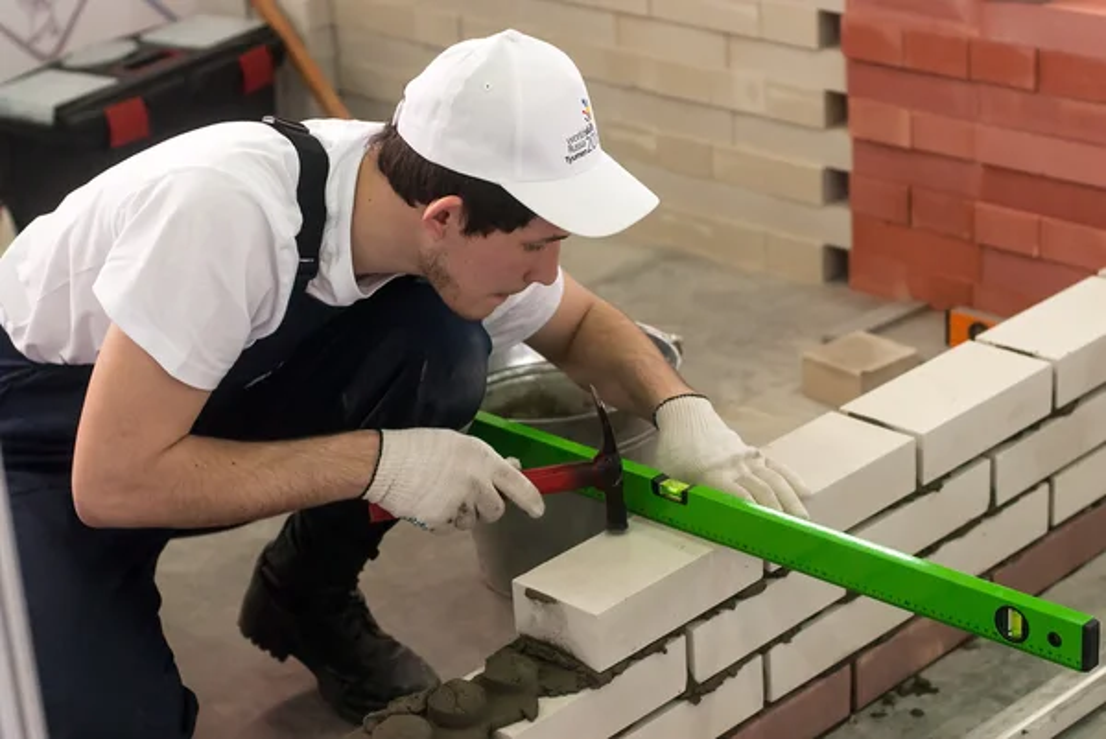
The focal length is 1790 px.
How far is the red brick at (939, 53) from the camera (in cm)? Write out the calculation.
Edge pixels: (903, 48), (967, 58)
Actual size ≈ 14.1 cm
Size in pixels = √((967 − 903)² + (58 − 48)²) = 65 px
Depth = focal length × actual size ÷ size in pixels = 1790 × 14.1 ÷ 65 = 388.3 cm
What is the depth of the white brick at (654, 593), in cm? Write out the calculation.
Edge pixels: (516, 628), (763, 563)
Actual size ≈ 33.8 cm
Size in pixels = √((763 − 516)² + (628 − 563)²) = 255 px
Depth = focal length × actual size ÷ size in pixels = 1790 × 33.8 ÷ 255 = 237.3 cm
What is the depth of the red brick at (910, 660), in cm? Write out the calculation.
Edge pixels: (854, 706), (966, 633)
Actual size ≈ 20.6 cm
Size in pixels = √((966 − 854)² + (706 − 633)²) = 134 px
Depth = focal length × actual size ÷ size in pixels = 1790 × 20.6 ÷ 134 = 275.2 cm
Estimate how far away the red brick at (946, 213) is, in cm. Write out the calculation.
Edge pixels: (910, 204), (973, 220)
Actual size ≈ 14.6 cm
Size in pixels = √((973 − 910)² + (220 − 204)²) = 65 px
Depth = focal length × actual size ÷ size in pixels = 1790 × 14.6 ÷ 65 = 402.1 cm
